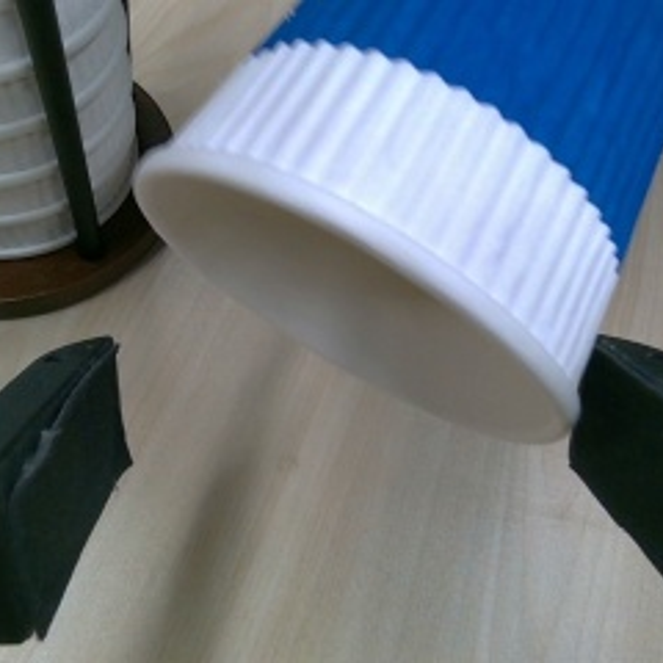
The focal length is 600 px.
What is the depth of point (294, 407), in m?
0.177
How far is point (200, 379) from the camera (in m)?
0.176
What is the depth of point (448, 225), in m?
0.065
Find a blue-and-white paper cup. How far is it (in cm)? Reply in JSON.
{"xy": [399, 186], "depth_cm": 6.5}
